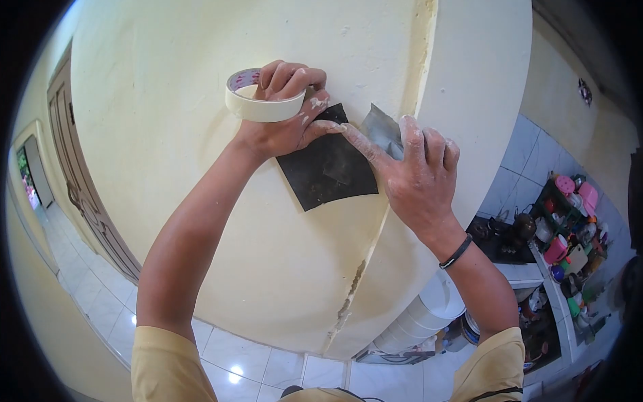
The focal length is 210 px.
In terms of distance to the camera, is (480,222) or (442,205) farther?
(480,222)

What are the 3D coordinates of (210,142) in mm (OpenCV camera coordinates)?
(-176, -93, 289)

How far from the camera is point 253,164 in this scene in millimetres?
246

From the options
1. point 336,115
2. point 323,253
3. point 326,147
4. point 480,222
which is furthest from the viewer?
point 480,222

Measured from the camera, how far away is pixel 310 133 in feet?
0.75

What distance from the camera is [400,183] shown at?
7.98 inches

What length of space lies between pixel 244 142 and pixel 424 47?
9.52 inches

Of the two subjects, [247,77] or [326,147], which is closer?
[247,77]

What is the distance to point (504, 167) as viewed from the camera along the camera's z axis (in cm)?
88.4

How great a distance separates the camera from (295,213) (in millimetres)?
349

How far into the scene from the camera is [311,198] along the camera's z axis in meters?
0.32

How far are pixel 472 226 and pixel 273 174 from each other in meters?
1.13

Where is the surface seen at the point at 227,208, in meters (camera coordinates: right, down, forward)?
(-0.110, 0.009, 0.227)

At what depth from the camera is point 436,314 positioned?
51.1 cm

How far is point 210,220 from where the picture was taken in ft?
0.67

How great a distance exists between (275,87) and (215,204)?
0.459ft

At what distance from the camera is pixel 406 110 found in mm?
221

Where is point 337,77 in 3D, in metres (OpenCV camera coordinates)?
(0.018, -0.143, 0.212)

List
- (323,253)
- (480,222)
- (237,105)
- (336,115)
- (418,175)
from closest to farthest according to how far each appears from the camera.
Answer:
(237,105) → (418,175) → (336,115) → (323,253) → (480,222)

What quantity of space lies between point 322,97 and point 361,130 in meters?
0.06

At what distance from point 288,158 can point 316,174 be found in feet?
0.15

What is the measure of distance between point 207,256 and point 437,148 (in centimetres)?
26.5
